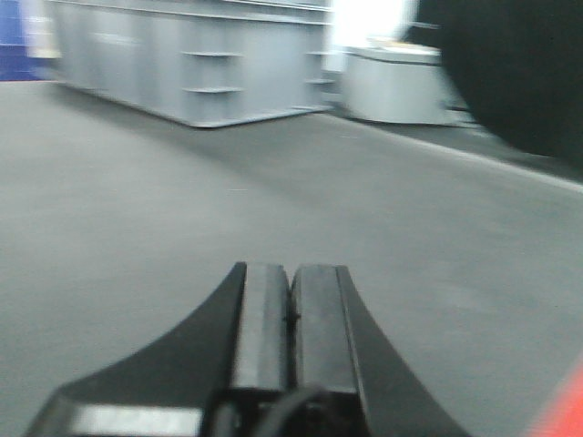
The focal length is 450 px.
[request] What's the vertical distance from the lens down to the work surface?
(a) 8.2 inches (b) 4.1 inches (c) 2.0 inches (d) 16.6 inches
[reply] (a)
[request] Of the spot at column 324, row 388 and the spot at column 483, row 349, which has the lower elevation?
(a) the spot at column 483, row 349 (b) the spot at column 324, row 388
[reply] (a)
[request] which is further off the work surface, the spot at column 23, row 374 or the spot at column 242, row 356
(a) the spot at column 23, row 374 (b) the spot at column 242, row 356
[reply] (b)
